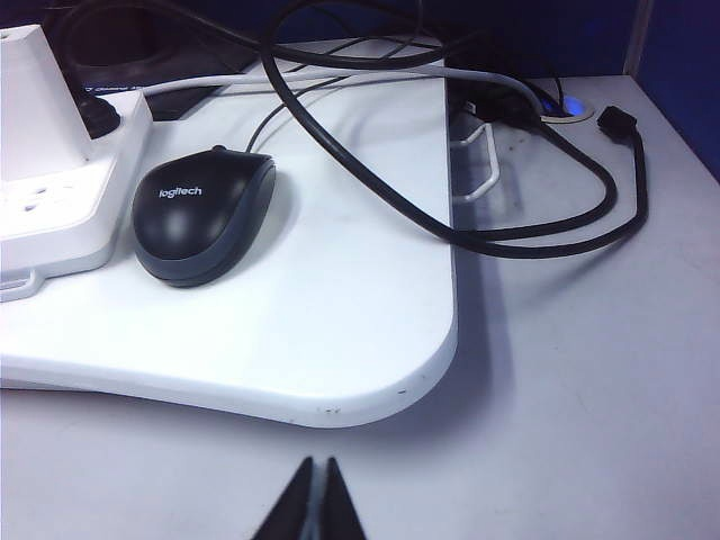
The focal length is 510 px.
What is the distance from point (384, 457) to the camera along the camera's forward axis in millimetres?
225

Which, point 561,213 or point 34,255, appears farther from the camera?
point 561,213

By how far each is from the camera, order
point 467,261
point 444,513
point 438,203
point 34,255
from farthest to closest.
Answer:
point 467,261 → point 438,203 → point 34,255 → point 444,513

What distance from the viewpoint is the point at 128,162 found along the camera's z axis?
29.4 centimetres

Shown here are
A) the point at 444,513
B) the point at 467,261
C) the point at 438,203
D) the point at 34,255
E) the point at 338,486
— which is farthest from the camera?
the point at 467,261

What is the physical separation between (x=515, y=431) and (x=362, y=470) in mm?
71

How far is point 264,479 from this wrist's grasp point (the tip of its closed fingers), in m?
0.140

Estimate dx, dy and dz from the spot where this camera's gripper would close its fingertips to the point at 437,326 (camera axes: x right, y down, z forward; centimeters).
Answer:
(3.7, -1.4, 10.8)

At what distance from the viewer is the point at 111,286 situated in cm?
24.3

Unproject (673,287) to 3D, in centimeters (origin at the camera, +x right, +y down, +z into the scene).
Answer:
(17.6, 1.1, 29.4)

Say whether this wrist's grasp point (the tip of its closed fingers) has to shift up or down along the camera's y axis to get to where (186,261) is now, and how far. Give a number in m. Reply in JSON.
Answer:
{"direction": "up", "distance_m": 0.040}

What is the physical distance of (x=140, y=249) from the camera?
0.767 ft

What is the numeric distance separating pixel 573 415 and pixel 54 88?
0.297 meters

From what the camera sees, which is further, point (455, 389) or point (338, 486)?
point (455, 389)

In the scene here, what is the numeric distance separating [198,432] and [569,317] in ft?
0.659

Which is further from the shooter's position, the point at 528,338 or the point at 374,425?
the point at 528,338

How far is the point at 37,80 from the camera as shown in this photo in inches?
9.79

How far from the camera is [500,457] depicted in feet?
0.728

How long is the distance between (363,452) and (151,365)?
9.8cm

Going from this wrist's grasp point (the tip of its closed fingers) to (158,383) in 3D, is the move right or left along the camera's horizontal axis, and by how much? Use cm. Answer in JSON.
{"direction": "left", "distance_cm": 7.2}

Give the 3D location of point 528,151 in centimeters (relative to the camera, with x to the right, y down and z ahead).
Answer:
(13.6, -9.9, 43.2)

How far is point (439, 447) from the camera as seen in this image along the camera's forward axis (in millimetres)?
228

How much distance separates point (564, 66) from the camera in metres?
0.557

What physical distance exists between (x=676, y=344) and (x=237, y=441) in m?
0.222

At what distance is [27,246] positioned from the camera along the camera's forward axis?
23.0 cm

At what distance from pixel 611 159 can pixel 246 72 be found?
1.057 ft

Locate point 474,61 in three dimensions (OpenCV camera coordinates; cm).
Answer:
(10.7, -20.6, 51.1)
